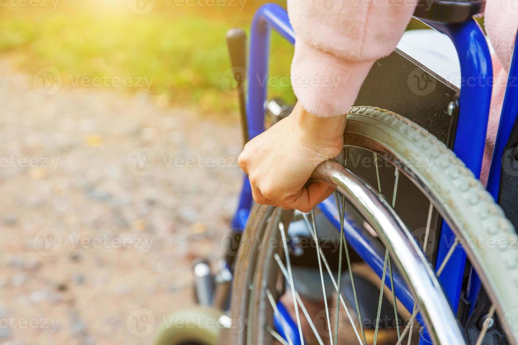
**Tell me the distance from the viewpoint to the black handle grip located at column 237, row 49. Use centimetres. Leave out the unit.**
139.0

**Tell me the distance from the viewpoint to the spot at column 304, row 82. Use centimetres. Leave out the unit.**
88.5

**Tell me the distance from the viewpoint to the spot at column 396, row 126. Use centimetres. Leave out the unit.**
89.4

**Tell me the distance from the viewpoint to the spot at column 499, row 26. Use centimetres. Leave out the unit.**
94.5

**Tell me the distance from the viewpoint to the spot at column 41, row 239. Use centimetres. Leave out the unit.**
195.0

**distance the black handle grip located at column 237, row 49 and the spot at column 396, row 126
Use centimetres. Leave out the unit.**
55.8

